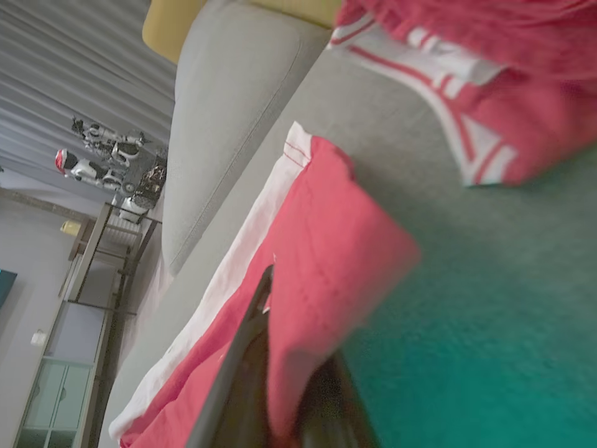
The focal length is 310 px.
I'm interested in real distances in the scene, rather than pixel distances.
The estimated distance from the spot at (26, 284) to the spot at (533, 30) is 334 centimeters.
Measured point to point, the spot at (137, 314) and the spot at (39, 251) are 141 centimeters apart.
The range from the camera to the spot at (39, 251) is 268 centimeters.
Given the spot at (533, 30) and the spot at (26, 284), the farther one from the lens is the spot at (26, 284).
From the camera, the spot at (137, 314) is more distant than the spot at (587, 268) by 205 centimeters.
